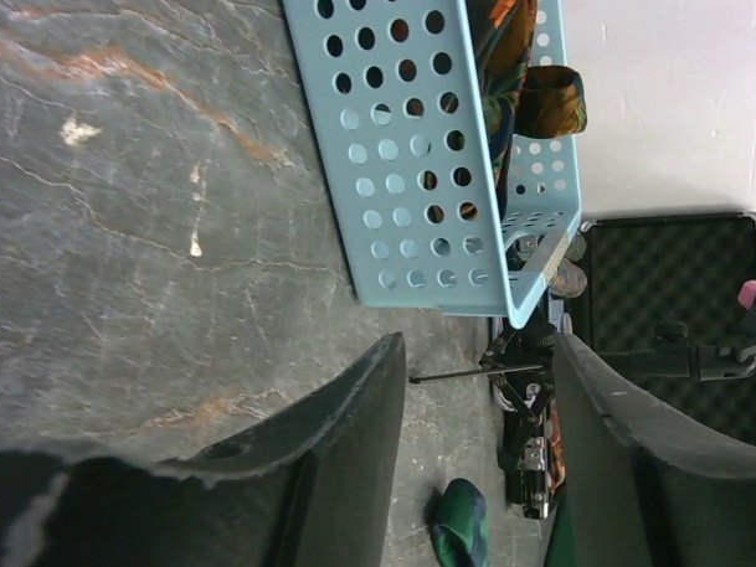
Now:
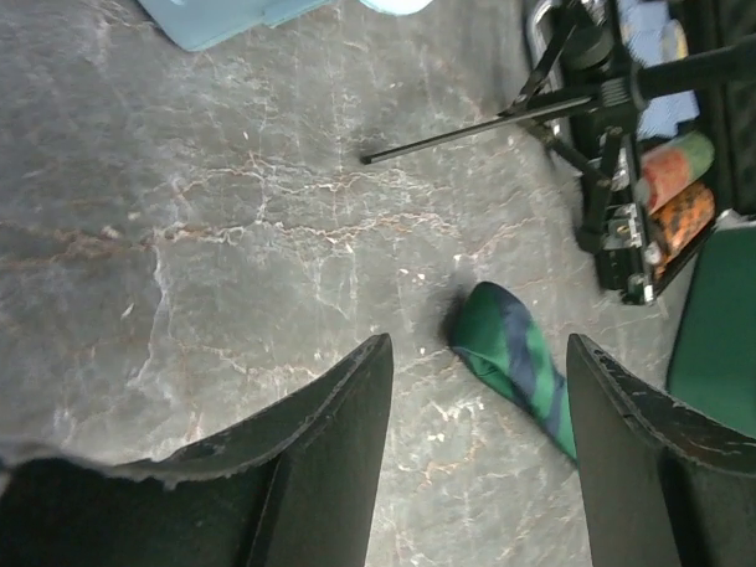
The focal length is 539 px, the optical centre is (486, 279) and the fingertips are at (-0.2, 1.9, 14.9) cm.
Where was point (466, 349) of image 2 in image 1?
[447, 527]
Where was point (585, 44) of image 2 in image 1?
[547, 333]
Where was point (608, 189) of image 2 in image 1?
[534, 424]
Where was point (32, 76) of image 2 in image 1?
[306, 310]
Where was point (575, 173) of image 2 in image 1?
[506, 407]
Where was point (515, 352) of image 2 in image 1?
[475, 536]
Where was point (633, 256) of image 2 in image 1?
[538, 477]
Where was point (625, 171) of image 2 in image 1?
[542, 413]
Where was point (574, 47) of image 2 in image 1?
[536, 333]
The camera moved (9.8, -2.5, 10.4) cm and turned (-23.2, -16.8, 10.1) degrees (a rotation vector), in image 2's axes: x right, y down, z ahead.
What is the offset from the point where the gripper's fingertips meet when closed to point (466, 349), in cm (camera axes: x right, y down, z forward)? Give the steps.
Same point in image 1: (447, 527)
Lens distortion: small
With the camera's turn undone = (447, 527) rotated by (23.2, 16.8, -10.1) degrees = (628, 285)
Disparity in x = 628 − 466 = 162 px
Pixels from centre = 628 − 486 = 142 px
Depth = (focal length × move right − pixels from centre × move ahead) ÷ disparity = (539 × 9.8 − 142 × 10.4) ÷ 162 = (5282.2 − 1476.8) ÷ 162 = 3805.4 ÷ 162 = 23.5 cm
Right of the camera = (x − centre x) × depth ÷ focal length = (466 − 486) × 23.5 ÷ 539 = -0.9 cm
Down from the camera = (y − centre y) × depth ÷ focal length = (349 − 279) × 23.5 ÷ 539 = 3.1 cm
From the fingertips = (right, down, depth) − fingertips = (-0.9, 3.1, 23.5) − (-0.2, 1.9, 14.9) = (-0.7, 1.2, 8.6) cm
Would closing now pinch that exact spot? no
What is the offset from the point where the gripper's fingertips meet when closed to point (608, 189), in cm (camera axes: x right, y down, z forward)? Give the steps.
Same point in image 1: (534, 424)
Lens distortion: small
With the camera's turn undone = (534, 424) rotated by (23.2, 16.8, -10.1) degrees = (708, 178)
Disparity in x = 708 − 608 = 100 px
Pixels from centre = 708 − 486 = 222 px
Depth = (focal length × move right − pixels from centre × move ahead) ÷ disparity = (539 × 9.8 − 222 × 10.4) ÷ 100 = (5282.2 − 2308.8) ÷ 100 = 2973.4 ÷ 100 = 29.7 cm
Right of the camera = (x − centre x) × depth ÷ focal length = (608 − 486) × 29.7 ÷ 539 = 6.7 cm
Down from the camera = (y − centre y) × depth ÷ focal length = (189 − 279) × 29.7 ÷ 539 = -5.0 cm
From the fingertips = (right, down, depth) − fingertips = (6.7, -5.0, 29.7) − (-0.2, 1.9, 14.9) = (6.9, -6.9, 14.8) cm
Would closing now pinch that exact spot? no
